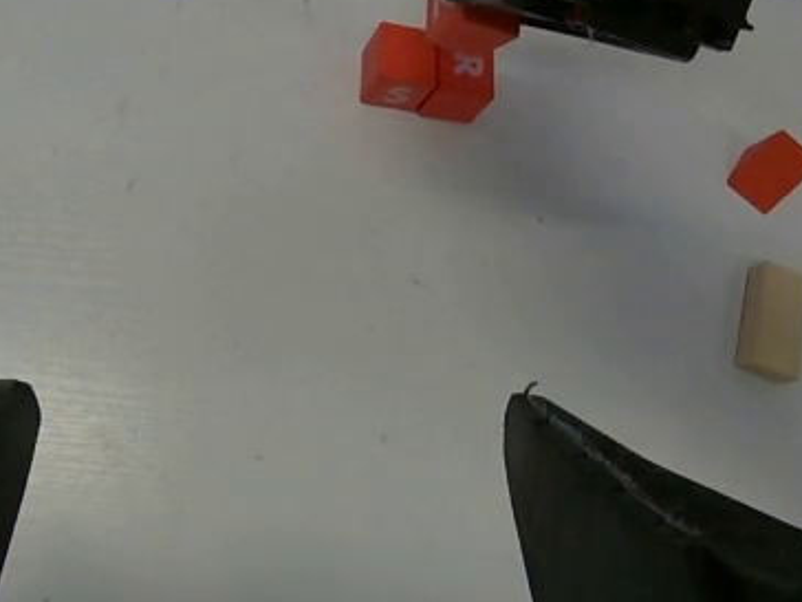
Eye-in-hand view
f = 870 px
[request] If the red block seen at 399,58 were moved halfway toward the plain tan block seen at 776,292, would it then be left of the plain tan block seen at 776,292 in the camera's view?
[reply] yes
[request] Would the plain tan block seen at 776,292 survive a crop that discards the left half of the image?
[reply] yes
